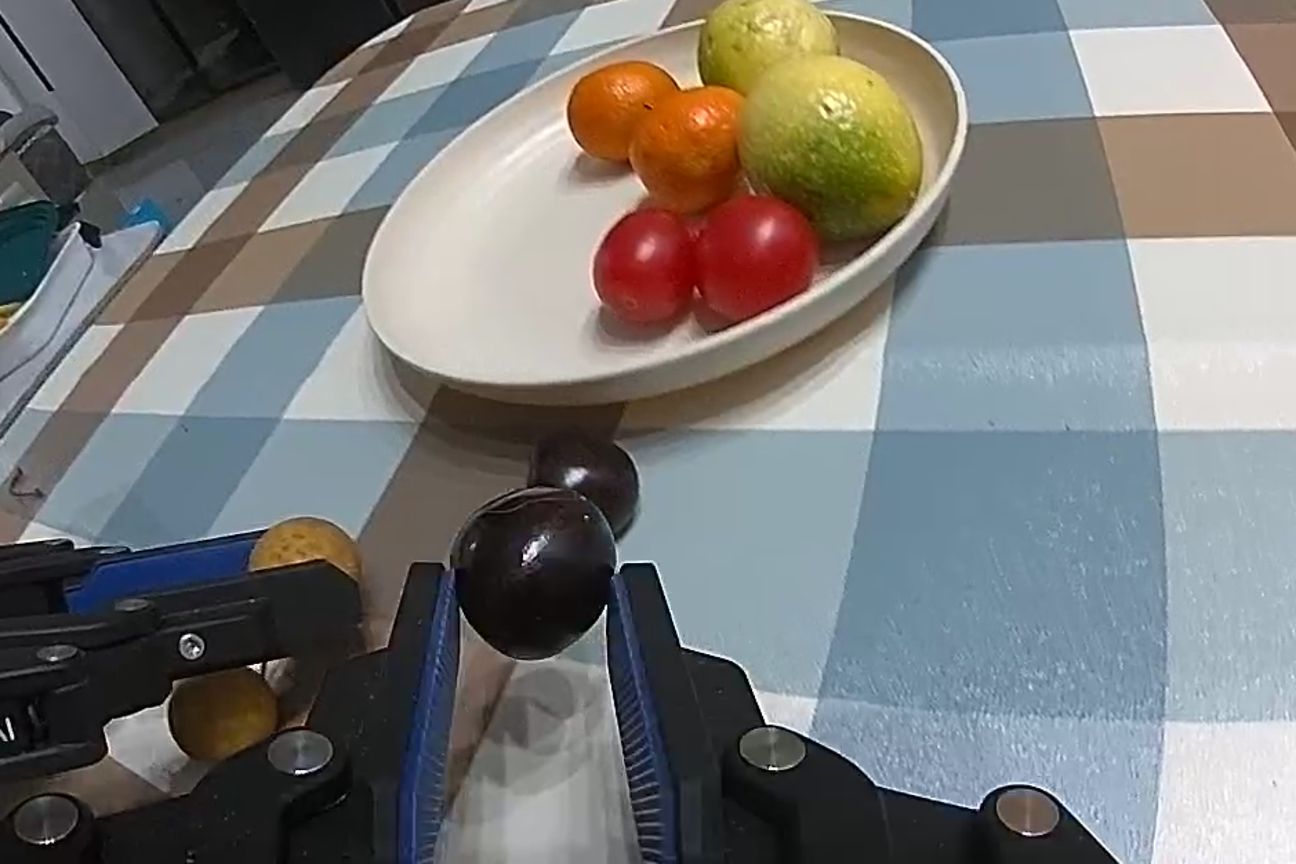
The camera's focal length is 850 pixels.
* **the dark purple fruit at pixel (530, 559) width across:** 1 in
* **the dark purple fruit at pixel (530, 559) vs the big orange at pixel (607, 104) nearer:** The dark purple fruit
